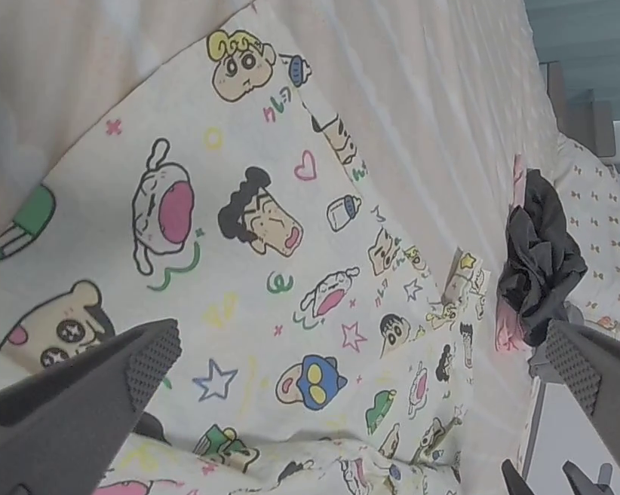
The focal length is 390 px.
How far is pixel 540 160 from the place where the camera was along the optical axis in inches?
38.29

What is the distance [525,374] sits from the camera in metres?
1.011

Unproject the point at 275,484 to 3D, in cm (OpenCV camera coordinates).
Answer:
(-2.3, 14.6, 23.3)

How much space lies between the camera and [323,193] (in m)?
0.270

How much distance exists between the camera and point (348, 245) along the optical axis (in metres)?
0.300

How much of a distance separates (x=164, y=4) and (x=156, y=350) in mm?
158

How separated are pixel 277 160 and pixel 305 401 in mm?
165

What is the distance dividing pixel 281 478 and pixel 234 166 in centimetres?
18.9

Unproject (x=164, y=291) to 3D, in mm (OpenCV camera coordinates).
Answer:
(-68, 22, 186)

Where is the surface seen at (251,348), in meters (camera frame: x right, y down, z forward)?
(-0.034, 0.059, 0.234)

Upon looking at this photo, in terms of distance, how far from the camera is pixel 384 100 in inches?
12.82

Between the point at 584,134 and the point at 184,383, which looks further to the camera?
the point at 584,134

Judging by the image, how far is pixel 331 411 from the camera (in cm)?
30.1

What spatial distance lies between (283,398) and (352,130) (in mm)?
197

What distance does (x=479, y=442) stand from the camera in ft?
2.229

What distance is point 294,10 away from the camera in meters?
0.224

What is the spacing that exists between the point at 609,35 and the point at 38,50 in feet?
5.814

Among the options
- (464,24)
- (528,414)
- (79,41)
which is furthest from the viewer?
(528,414)

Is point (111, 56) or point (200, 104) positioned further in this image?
point (200, 104)

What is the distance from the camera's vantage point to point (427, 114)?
395 mm

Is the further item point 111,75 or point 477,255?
point 477,255

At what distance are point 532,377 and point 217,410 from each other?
1189 millimetres

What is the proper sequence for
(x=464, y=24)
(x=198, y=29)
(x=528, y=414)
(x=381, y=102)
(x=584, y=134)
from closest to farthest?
(x=198, y=29) < (x=381, y=102) < (x=464, y=24) < (x=528, y=414) < (x=584, y=134)
